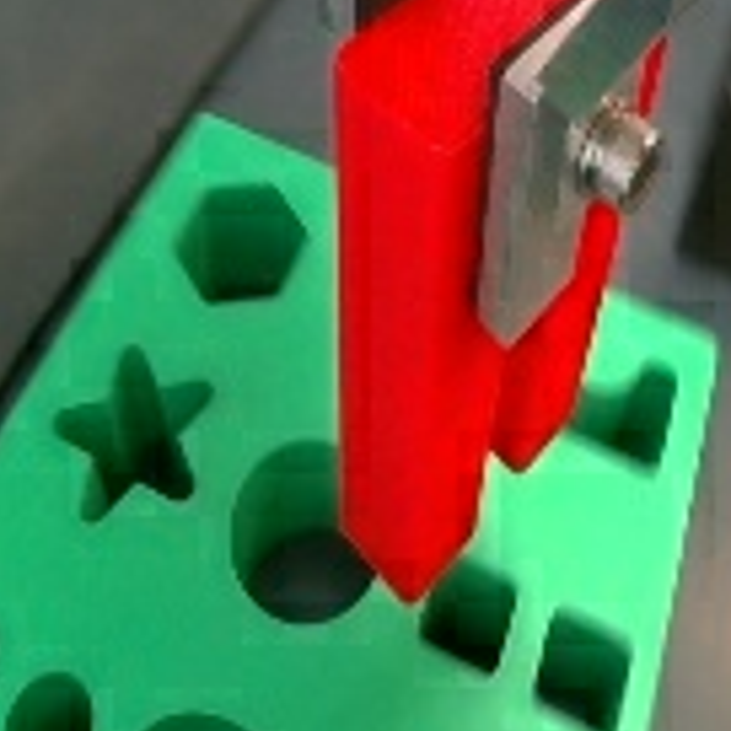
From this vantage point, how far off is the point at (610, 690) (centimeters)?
27.9 cm
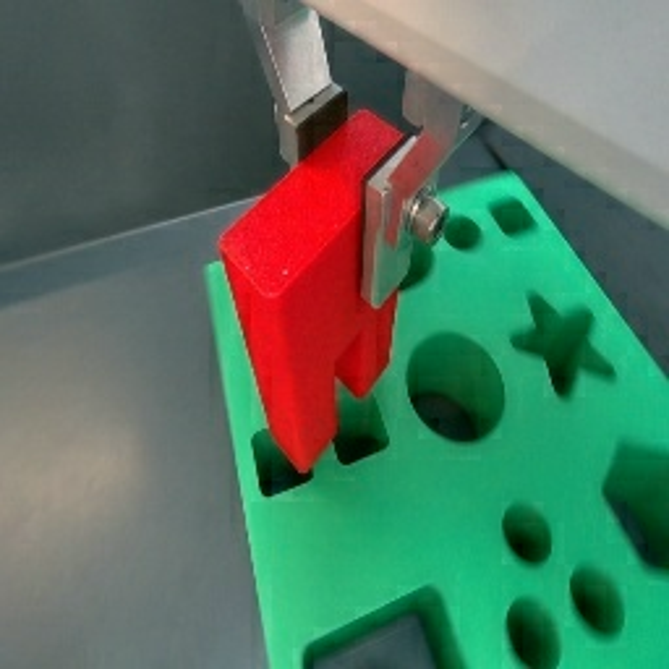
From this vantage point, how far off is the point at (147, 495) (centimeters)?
24.3 cm
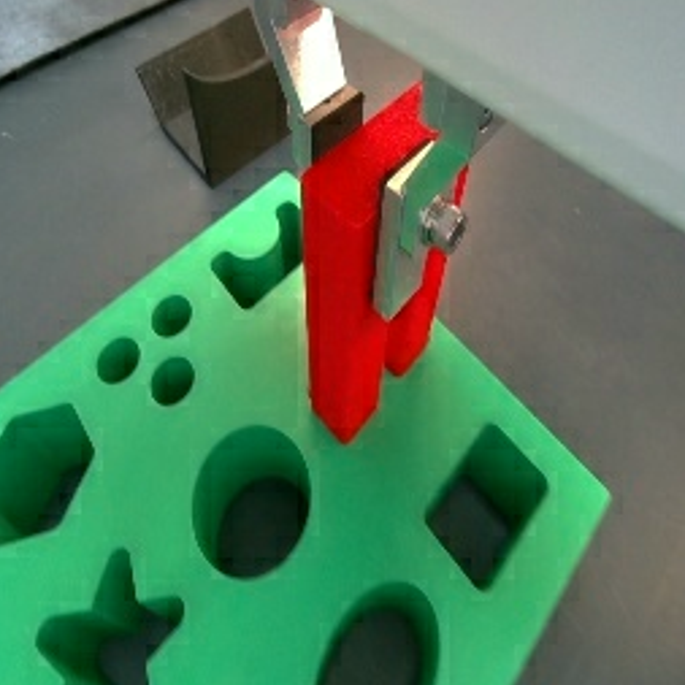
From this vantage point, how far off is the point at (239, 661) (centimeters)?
15.9 cm
